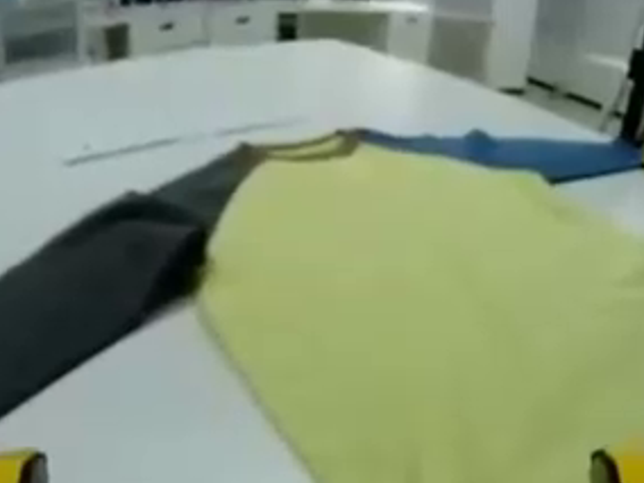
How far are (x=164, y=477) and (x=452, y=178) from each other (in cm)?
37.3

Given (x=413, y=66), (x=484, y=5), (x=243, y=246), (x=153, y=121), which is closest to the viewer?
(x=243, y=246)

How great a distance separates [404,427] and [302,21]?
289.9cm

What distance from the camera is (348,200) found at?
402mm

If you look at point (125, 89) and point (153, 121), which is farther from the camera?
point (125, 89)

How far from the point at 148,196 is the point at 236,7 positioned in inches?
92.61

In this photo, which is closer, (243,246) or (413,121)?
(243,246)

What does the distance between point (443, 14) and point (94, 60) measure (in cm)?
239.7

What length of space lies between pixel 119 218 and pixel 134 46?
2.208 m

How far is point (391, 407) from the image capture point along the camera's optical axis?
8.57 inches

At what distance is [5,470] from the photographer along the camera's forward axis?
78mm

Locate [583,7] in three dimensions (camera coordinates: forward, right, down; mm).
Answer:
(3731, 2506, -2258)

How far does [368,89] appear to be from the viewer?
751 mm

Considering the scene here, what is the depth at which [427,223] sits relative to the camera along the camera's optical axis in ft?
1.229

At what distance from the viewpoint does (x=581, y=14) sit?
3.779 metres

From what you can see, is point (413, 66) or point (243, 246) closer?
point (243, 246)

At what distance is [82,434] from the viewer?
193 mm

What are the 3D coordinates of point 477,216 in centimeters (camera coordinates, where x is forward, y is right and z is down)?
(39.1, 13.1, -2.2)

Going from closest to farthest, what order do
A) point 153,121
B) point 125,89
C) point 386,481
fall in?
point 386,481 < point 153,121 < point 125,89

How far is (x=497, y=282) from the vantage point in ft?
1.017

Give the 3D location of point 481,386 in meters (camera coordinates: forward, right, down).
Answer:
(0.230, 0.082, 0.074)

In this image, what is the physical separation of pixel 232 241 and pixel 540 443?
0.790 feet

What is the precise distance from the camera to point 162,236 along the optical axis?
312 millimetres
